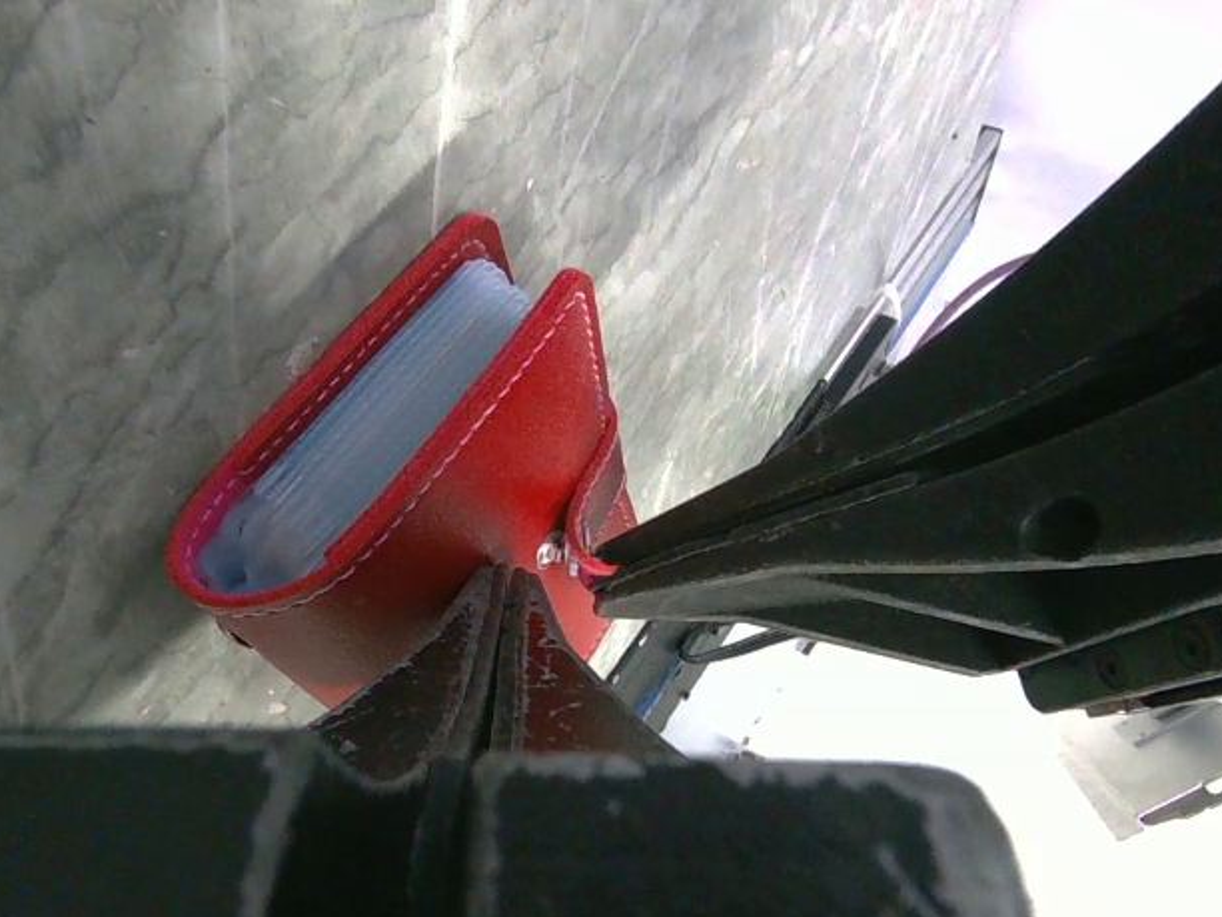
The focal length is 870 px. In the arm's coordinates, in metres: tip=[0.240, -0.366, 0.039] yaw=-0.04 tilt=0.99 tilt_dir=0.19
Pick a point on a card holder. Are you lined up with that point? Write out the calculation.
Card holder: pixel (502, 494)
Spot straight below the gripper: (384, 521)
Offset right in the picture ≈ -0.001 m
Offset up in the picture ≈ 0.021 m
Picture right, in the arm's axes = (cos(yaw), sin(yaw)) = (cos(-0.04), sin(-0.04)) = (0.999, -0.040)
Picture up, in the arm's axes = (-sin(yaw), cos(yaw)) = (0.040, 0.999)
Move = offset right × picture right + offset up × picture up = -0.001 × (0.999, -0.040) + 0.021 × (0.040, 0.999) = (0.000, 0.021) m
New position = tip + move = (0.240, -0.366) + (0.000, 0.021) = (0.240, -0.345) m
Length of the move = √(0.000² + 0.021²) = 0.021 m
Lined up (within 0.02 m)? 0.021 ≥ 0.02, so no
